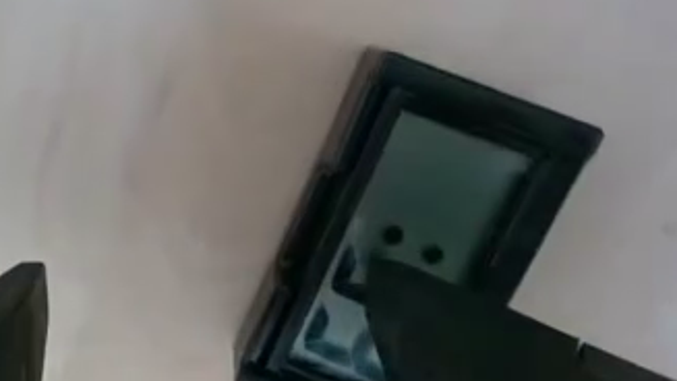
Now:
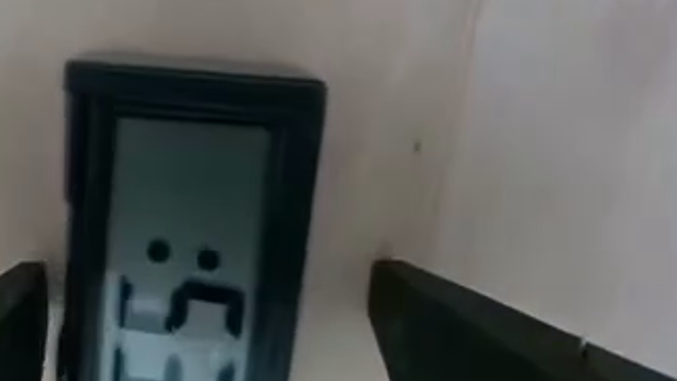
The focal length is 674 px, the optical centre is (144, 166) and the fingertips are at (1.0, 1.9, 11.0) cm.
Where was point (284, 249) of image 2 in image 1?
[499, 266]
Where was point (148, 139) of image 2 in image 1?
[417, 135]
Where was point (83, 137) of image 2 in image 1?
[372, 116]
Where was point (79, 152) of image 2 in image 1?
[364, 127]
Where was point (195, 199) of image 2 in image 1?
[438, 200]
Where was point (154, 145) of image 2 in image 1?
[421, 142]
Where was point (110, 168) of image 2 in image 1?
[381, 150]
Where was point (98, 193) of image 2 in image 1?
[365, 167]
